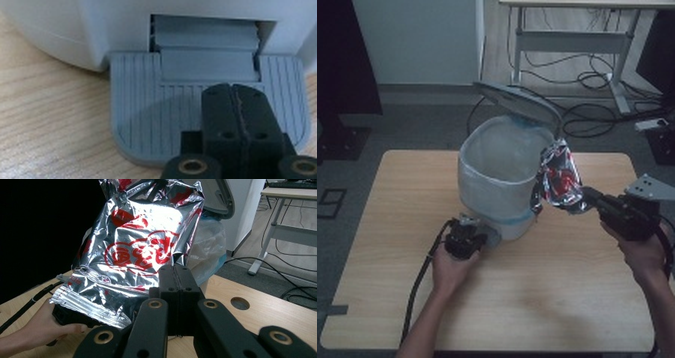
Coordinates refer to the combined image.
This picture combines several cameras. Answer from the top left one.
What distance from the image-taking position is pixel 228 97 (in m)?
0.10

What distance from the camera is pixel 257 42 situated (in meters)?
0.12

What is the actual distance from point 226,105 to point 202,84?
2.5 cm

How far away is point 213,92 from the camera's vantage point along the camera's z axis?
99 mm

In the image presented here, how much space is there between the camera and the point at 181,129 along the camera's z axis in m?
0.10

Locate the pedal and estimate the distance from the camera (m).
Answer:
(173, 108), 0.109 m

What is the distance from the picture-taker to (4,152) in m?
0.12

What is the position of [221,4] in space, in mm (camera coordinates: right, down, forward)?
(19, -25, 103)

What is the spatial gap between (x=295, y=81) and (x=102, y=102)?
0.07 metres

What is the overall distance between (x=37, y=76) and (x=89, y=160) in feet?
0.13

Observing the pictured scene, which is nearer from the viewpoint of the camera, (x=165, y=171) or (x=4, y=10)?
(x=165, y=171)

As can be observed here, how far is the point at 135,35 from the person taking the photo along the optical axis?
0.12 m

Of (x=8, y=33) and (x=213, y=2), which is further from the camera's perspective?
(x=8, y=33)

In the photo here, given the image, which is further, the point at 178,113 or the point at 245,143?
the point at 178,113

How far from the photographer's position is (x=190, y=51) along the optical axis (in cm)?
12.4

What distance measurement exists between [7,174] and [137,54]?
0.06 metres

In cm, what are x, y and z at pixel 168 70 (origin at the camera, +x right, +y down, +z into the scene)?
(0.4, -0.6, 12.1)

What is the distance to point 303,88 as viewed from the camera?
11.9cm
